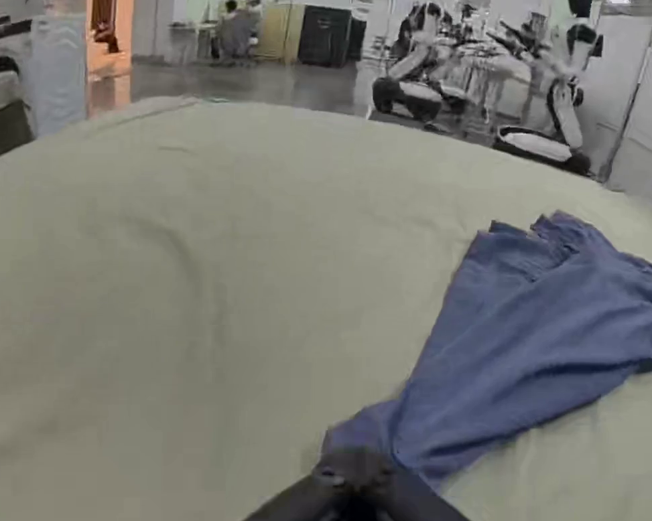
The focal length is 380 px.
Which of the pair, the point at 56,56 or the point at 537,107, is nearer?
the point at 56,56

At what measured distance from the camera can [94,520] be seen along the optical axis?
0.139 metres

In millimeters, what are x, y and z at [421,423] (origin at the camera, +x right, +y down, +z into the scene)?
(56, 97, 207)

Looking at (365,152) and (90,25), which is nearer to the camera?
(365,152)

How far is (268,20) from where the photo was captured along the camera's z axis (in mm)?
6788

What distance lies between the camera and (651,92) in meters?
2.225

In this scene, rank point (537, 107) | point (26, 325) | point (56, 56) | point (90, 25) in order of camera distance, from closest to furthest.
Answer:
1. point (26, 325)
2. point (56, 56)
3. point (537, 107)
4. point (90, 25)

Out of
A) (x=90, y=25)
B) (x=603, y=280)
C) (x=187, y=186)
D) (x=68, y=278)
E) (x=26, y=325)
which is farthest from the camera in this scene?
(x=90, y=25)

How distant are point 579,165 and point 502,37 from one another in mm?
1090

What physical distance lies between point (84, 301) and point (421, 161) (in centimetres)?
65.0

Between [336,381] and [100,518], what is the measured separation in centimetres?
16.7

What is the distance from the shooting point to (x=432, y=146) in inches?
35.01

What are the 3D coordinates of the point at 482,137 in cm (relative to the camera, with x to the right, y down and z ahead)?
(155.9, -126.4, 350.9)

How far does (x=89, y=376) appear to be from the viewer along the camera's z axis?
21.5cm

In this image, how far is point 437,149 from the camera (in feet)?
2.851

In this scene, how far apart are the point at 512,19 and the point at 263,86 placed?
3.806 metres

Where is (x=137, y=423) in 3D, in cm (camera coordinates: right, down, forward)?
(-11.2, 9.4, 19.4)

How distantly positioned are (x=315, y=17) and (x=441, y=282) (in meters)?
8.236

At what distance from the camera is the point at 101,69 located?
539.8 centimetres

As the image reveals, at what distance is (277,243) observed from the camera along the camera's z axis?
0.385m

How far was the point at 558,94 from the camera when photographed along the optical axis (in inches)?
85.46

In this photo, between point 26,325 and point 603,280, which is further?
point 603,280

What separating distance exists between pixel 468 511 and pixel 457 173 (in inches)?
25.77
